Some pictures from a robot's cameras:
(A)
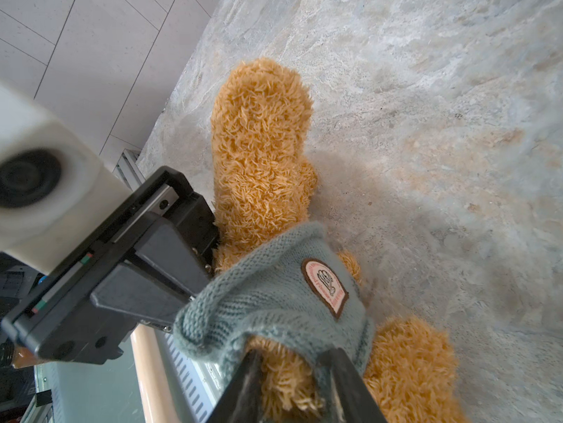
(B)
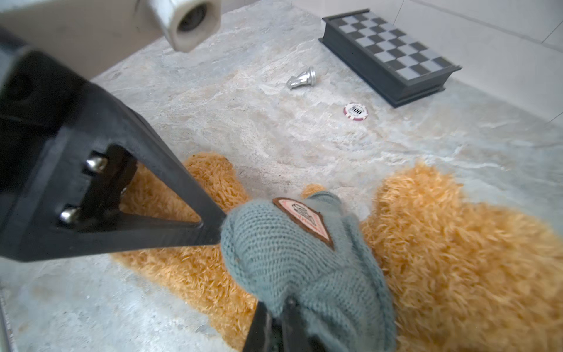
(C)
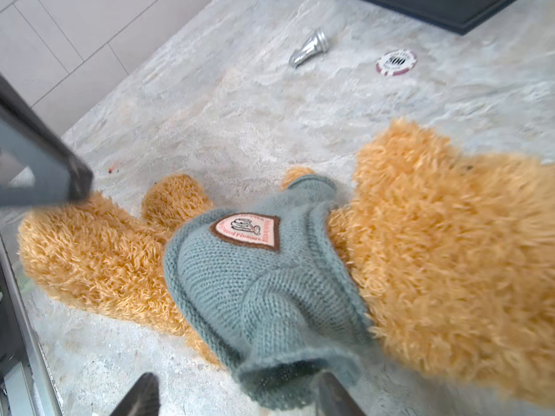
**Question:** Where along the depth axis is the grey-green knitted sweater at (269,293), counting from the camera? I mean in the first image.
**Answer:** approximately 109mm

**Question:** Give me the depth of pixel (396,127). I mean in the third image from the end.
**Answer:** approximately 252mm

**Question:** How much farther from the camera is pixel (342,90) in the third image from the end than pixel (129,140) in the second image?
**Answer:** 218mm

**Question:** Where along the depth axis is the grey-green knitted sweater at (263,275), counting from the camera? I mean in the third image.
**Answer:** approximately 132mm

